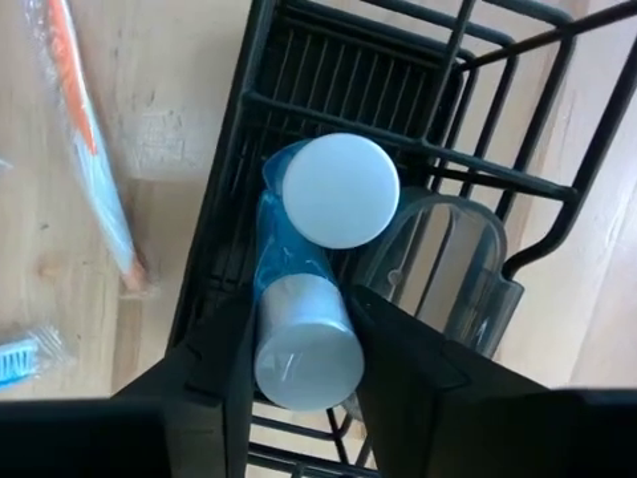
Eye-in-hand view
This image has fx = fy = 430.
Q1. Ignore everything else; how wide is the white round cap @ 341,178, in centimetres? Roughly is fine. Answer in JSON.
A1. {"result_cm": 2}

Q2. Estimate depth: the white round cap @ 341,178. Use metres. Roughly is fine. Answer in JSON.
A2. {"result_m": 0.08}

